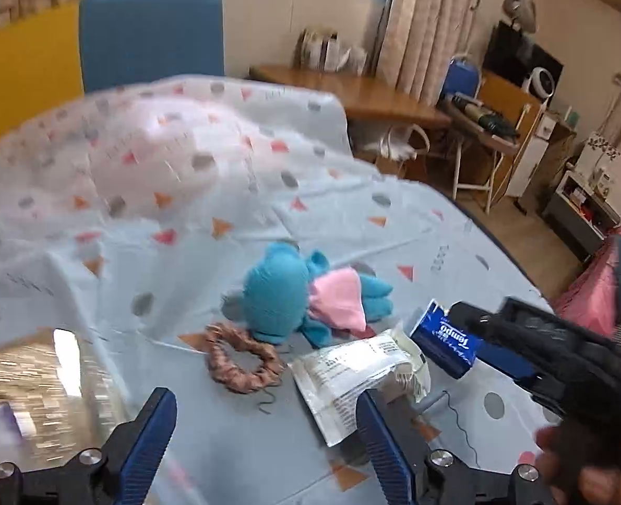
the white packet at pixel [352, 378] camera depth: 0.246 m
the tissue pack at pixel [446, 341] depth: 0.295 m
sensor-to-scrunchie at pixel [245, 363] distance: 0.268 m
